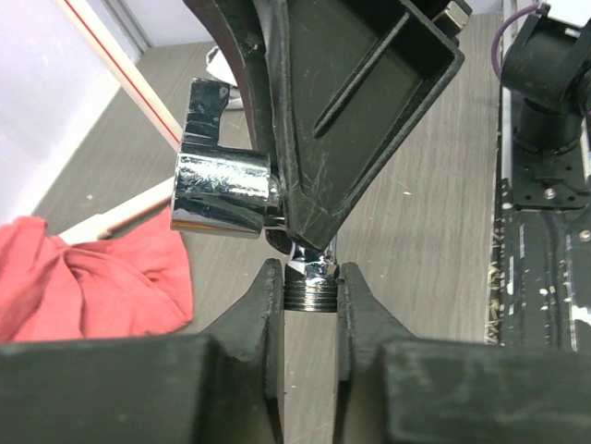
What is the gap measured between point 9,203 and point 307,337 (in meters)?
0.565

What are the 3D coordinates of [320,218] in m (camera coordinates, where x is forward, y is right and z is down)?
(0.124, 0.008, -0.001)

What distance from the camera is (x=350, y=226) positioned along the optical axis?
0.472 meters

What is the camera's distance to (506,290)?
1.231 feet

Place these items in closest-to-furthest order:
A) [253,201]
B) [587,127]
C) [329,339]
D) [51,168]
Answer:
1. [253,201]
2. [329,339]
3. [587,127]
4. [51,168]

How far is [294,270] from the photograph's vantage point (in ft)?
0.422

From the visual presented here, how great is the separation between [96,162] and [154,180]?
0.152 meters

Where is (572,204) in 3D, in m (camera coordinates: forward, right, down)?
(0.393, 0.284, -0.018)

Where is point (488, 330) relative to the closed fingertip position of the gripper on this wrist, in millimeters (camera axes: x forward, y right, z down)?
(214, 177, 83)

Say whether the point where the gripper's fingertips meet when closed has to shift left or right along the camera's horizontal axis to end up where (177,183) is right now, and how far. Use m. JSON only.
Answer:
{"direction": "left", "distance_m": 0.039}

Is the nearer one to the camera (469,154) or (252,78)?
(252,78)

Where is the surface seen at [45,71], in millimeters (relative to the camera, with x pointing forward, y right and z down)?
(714, -437, -263)

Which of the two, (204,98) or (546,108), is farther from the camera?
(546,108)

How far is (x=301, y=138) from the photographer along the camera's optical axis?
12.3 cm

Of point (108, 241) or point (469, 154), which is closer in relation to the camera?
point (469, 154)

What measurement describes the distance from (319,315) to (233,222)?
1.043 feet

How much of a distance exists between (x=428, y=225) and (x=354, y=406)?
0.404 metres

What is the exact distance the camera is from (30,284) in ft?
1.635

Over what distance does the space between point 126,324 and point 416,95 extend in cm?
42.8

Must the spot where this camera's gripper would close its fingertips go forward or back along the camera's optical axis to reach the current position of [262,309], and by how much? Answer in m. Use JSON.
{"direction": "back", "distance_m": 0.052}

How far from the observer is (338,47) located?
12.8 cm

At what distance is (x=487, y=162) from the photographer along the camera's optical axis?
0.461 m

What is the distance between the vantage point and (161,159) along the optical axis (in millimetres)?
656

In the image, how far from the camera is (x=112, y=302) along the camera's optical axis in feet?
1.574

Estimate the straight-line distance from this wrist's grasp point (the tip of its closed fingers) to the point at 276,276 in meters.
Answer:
0.026

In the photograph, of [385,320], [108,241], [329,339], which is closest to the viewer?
[385,320]

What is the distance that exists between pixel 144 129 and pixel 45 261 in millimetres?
288
